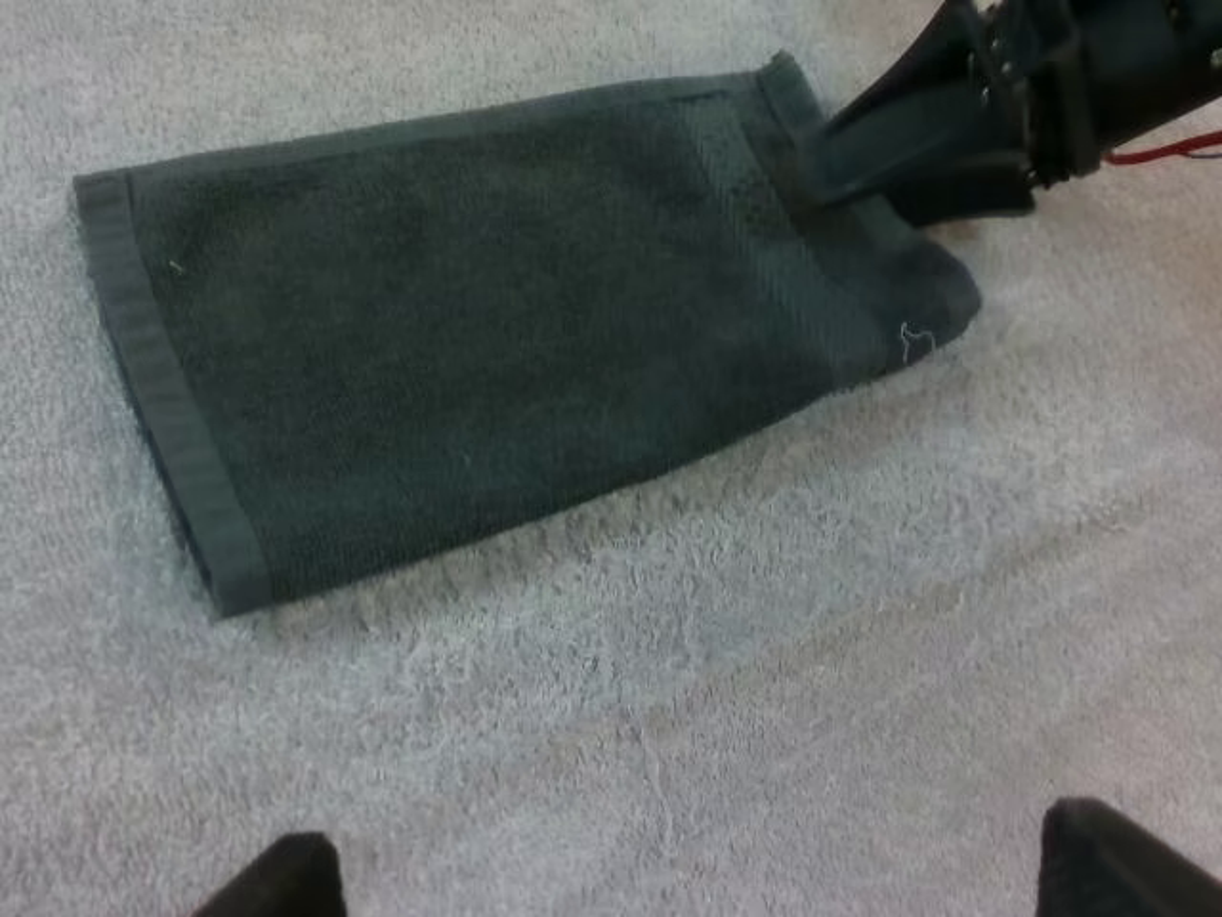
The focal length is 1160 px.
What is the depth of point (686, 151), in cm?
43.5
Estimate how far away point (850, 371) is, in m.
0.43
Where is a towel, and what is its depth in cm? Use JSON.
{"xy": [514, 316], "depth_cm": 38.1}
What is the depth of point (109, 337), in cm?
34.0
